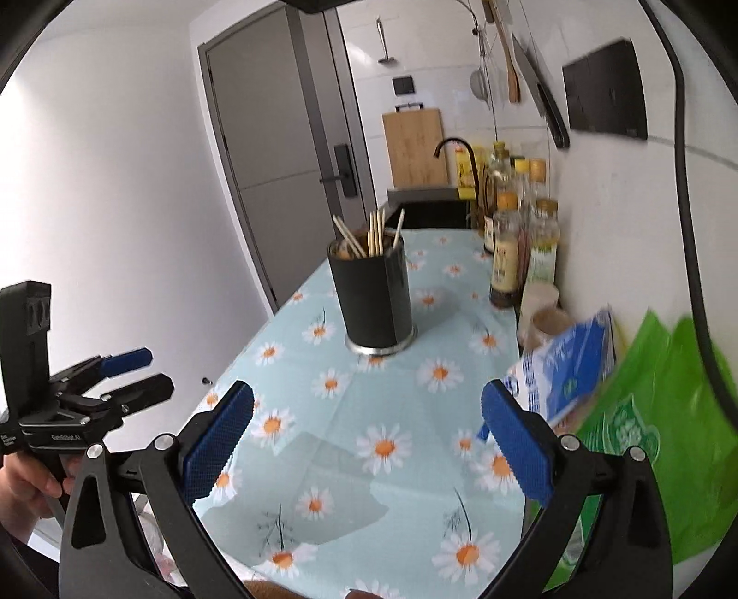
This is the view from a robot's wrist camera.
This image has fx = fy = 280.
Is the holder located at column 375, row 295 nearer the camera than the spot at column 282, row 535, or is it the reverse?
The spot at column 282, row 535
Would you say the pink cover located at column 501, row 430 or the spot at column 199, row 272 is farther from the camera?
Not in this picture
